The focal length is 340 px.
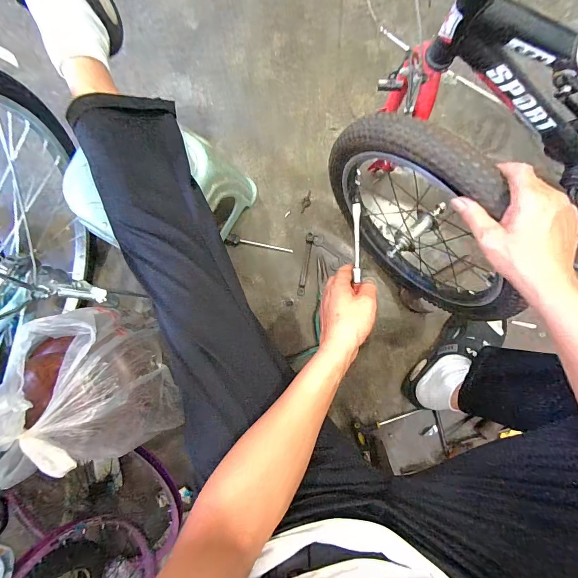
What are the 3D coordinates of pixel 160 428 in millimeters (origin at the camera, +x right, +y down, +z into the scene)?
(-217, 237, 537)

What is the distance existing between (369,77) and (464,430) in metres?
0.810

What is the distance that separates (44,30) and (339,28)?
57.0cm

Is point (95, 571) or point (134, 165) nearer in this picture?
point (134, 165)

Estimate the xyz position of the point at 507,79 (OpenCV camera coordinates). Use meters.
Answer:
(0.296, -0.280, 0.497)

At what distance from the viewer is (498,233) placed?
364mm

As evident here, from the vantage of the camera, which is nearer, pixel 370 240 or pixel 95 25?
pixel 95 25

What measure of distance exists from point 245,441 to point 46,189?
755 mm

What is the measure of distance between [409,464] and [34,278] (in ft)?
2.751

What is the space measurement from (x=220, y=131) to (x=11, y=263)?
49.9cm

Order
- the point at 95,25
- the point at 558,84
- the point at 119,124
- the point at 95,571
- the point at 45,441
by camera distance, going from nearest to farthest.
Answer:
the point at 45,441
the point at 119,124
the point at 95,25
the point at 558,84
the point at 95,571

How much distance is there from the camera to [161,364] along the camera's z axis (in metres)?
0.560

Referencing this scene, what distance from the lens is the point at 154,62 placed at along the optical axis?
2.605 feet

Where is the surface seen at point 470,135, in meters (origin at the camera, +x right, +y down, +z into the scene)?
(0.402, -0.334, 0.800)

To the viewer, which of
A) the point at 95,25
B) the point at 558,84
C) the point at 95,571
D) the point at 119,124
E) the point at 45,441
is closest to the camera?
the point at 45,441

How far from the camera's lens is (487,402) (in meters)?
0.561

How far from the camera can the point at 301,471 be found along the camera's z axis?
371 mm

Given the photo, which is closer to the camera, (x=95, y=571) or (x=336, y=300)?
(x=336, y=300)

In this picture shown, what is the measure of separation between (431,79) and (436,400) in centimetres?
54.6

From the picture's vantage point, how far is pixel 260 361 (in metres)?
0.460

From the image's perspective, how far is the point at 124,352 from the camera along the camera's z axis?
51.9 centimetres

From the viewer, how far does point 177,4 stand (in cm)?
79.9

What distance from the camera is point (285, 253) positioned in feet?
2.561
